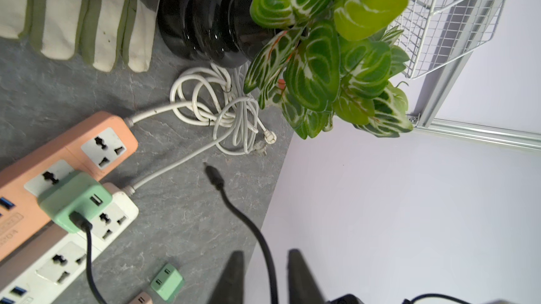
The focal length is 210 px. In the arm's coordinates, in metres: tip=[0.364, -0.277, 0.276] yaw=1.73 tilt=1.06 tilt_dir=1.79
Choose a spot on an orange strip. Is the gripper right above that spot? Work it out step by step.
Orange strip: at (22, 171)
Where the gripper would land: (50, 149)
Offset right in the image ≈ -0.022 m
Offset up in the image ≈ -0.011 m
Image right, in the arm's axes = (cos(yaw), sin(yaw)) = (cos(1.73), sin(1.73)) = (-0.159, 0.987)
Image up, in the arm's axes = (-sin(yaw), cos(yaw)) = (-0.987, -0.159)
Move = offset right · image right + offset up · image up = -0.022 · (-0.159, 0.987) + (-0.011) · (-0.987, -0.159) = (0.014, -0.020) m
Target = tip + move = (0.364, -0.277) + (0.014, -0.020) = (0.378, -0.297) m
Distance to move = √(0.014² + (-0.020)²) = 0.024 m
Lined up (within 0.02 m)? 0.024 ≥ 0.02, so no
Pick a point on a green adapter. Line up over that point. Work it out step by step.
Green adapter: at (68, 204)
Where the gripper would land: (50, 149)
Offset right in the image ≈ -0.014 m (as if seen from straight overhead; perspective puts the point's pixel right of the landing spot)
Offset up in the image ≈ -0.030 m
Image right, in the arm's axes = (cos(yaw), sin(yaw)) = (cos(1.73), sin(1.73)) = (-0.159, 0.987)
Image up, in the arm's axes = (-sin(yaw), cos(yaw)) = (-0.987, -0.159)
Move = offset right · image right + offset up · image up = -0.014 · (-0.159, 0.987) + (-0.030) · (-0.987, -0.159) = (0.032, -0.009) m
Target = tip + move = (0.364, -0.277) + (0.032, -0.009) = (0.396, -0.286) m
Distance to move = √(0.032² + (-0.009)²) = 0.033 m
Lined up to begin with (within 0.02 m)? 0.033 ≥ 0.02, so no
